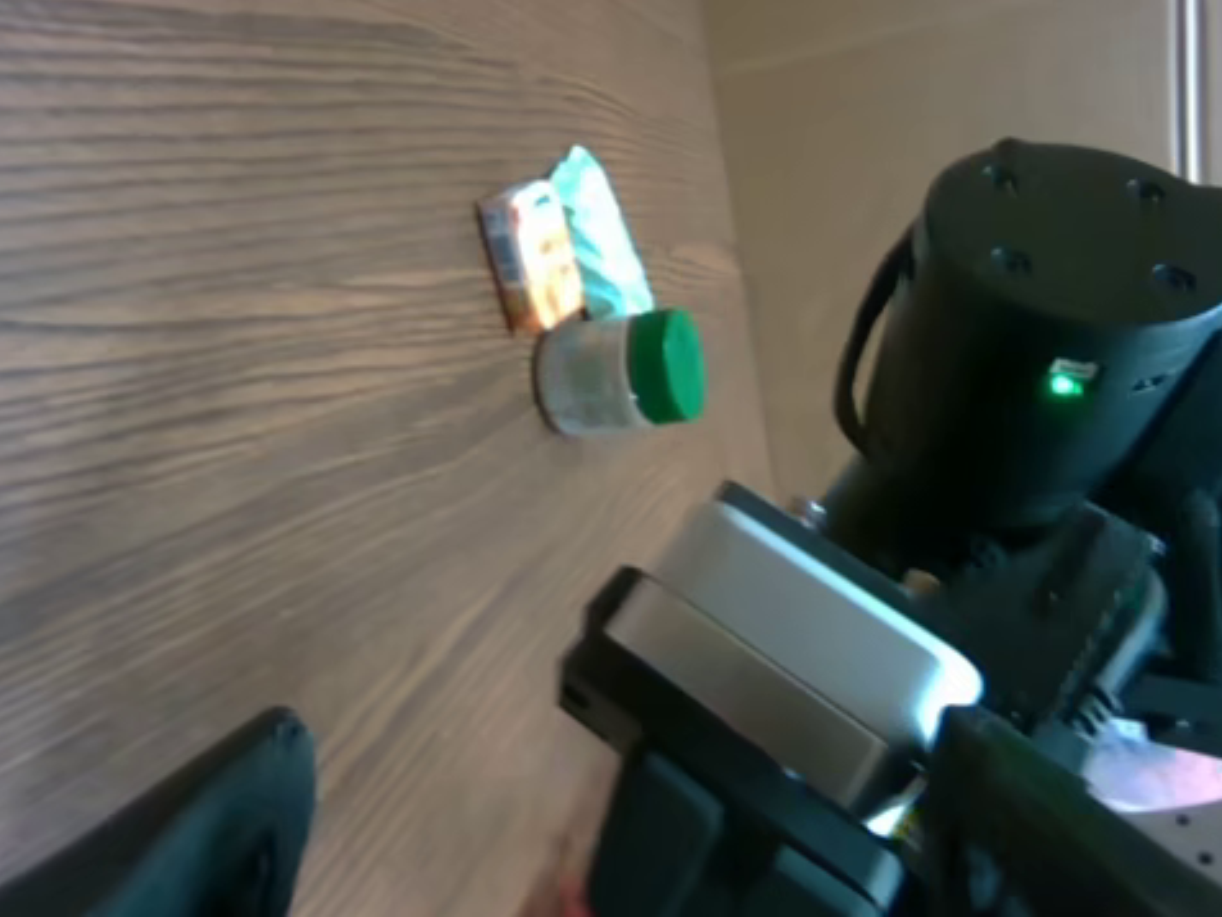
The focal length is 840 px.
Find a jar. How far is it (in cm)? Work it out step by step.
Pixel: (614, 366)
Edge pixels: (535, 382), (700, 364)
Span in the image = √((700 - 535)² + (382 - 364)²) = 166 px
Real span ≈ 9.6 cm
Depth = focal length · real span / span in the image = 840 · 9.6 / 166 = 48.6 cm
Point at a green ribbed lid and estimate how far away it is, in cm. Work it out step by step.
Pixel: (666, 350)
Edge pixels: (667, 309), (667, 422)
Span in the image = 422 - 309 = 113 px
Real span ≈ 6.2 cm
Depth = focal length · real span / span in the image = 840 · 6.2 / 113 = 46.1 cm
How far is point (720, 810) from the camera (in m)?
0.135
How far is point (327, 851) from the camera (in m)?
0.310
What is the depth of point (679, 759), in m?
0.138
